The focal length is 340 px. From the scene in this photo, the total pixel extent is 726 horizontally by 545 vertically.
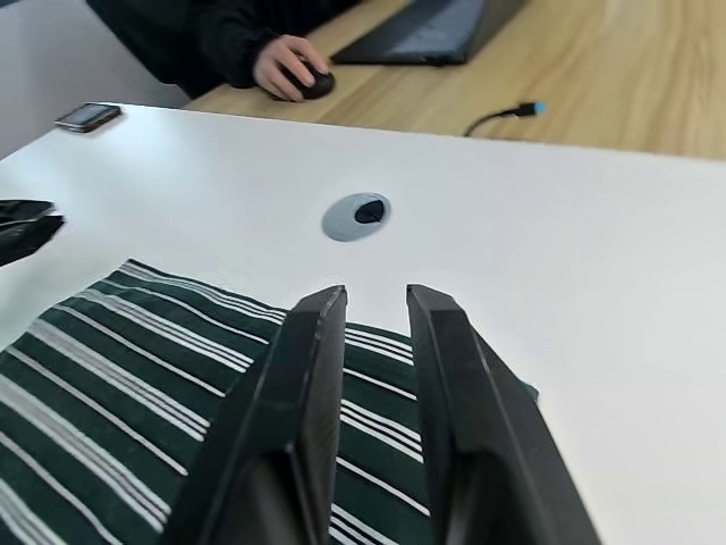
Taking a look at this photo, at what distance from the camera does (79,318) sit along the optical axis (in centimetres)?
26.6

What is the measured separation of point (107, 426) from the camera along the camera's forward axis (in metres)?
0.198

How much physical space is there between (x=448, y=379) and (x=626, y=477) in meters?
0.131

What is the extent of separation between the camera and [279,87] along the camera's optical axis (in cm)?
51.0

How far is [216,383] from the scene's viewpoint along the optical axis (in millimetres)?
202

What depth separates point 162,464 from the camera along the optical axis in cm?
17.6

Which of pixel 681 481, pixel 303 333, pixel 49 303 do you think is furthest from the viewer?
pixel 49 303

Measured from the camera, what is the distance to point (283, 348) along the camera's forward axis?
0.228ft

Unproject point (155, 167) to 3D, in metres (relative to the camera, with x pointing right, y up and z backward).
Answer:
(-0.272, 0.155, -0.444)

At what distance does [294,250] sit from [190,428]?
141mm

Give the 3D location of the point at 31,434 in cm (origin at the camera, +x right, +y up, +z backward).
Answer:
(-20.5, -8.9, -20.6)

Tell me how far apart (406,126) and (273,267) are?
23.4 cm

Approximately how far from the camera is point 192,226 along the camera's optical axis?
12.94 inches

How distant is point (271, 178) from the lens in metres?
0.355

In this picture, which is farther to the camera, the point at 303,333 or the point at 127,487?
the point at 127,487

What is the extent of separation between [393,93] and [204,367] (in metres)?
0.408

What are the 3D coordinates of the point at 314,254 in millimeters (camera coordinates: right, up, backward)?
(-40, 25, -263)

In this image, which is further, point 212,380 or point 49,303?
point 49,303

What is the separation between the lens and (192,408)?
19.4cm

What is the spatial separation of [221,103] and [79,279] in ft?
1.344

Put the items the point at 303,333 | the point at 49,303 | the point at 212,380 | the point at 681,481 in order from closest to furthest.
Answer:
the point at 303,333 → the point at 681,481 → the point at 212,380 → the point at 49,303

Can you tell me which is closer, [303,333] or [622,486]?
[303,333]

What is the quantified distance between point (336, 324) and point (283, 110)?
507 millimetres
